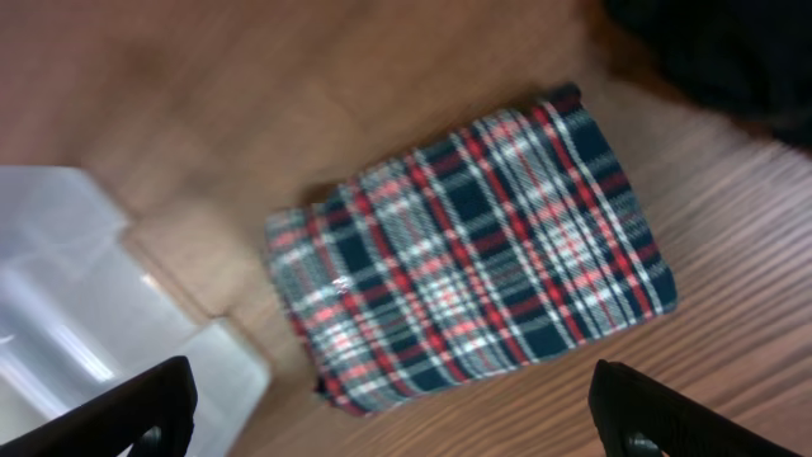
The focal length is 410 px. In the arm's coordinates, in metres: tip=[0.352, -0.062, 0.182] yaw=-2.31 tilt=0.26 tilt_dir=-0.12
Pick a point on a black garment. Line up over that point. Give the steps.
Black garment: at (731, 45)
Spot straight below the gripper: (441, 234)
Error right in the image ~ 0.144 m
Error up in the image ~ 0.102 m
Image right, in the arm's axes = (cos(yaw), sin(yaw)) = (cos(-2.31), sin(-2.31)) = (-0.674, -0.739)
Image up, in the arm's axes = (-sin(yaw), cos(yaw)) = (0.739, -0.674)
Move = error right * image right + error up * image up = 0.144 * (-0.674, -0.739) + 0.102 * (0.739, -0.674) = (-0.022, -0.175) m
Goal = tip + move = (0.352, -0.062) + (-0.022, -0.175) = (0.330, -0.237) m
Distance to move = sqrt((-0.022)**2 + (-0.175)**2) = 0.176 m
Lined up before moving (within 0.02 m)? 0.176 >= 0.02, so no
